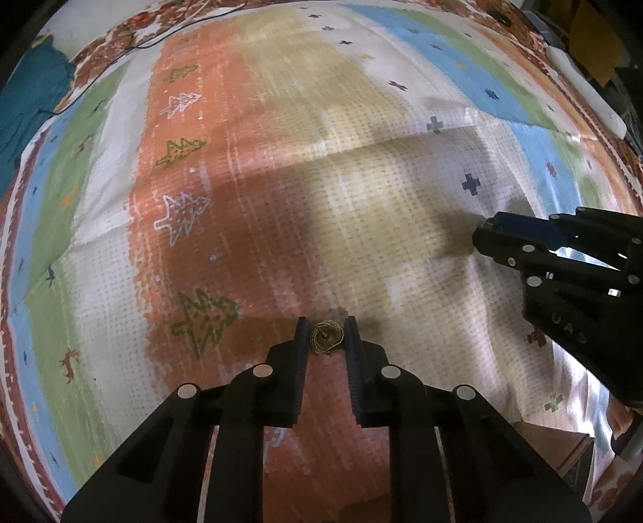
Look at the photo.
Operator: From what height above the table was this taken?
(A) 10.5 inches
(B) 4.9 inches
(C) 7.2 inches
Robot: B
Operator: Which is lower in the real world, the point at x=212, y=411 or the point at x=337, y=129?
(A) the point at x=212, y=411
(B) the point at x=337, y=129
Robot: B
